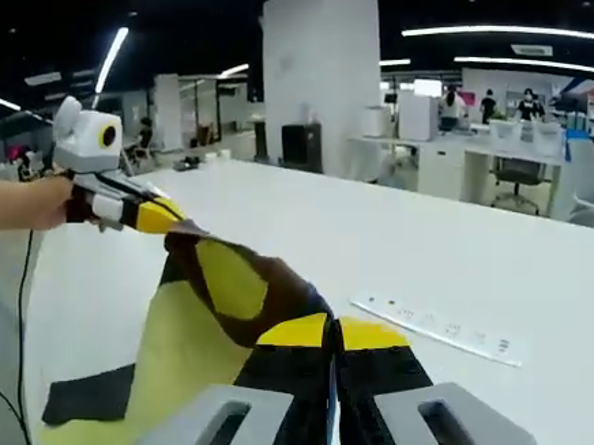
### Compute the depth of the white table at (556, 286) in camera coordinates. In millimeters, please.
Roughly 366mm from the viewpoint.

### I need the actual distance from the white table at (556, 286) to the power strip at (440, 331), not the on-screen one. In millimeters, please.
Somewhere around 272mm.

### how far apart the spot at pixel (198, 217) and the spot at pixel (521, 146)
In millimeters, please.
Roughly 2147mm in a straight line.

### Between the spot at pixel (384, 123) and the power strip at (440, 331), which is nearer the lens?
The power strip at (440, 331), it seems.

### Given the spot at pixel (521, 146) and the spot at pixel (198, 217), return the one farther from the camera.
The spot at pixel (521, 146) is the more distant one.

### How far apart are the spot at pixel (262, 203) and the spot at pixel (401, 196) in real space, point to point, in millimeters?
I get 468mm.

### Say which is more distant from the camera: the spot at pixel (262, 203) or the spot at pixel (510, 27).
The spot at pixel (510, 27), by depth.

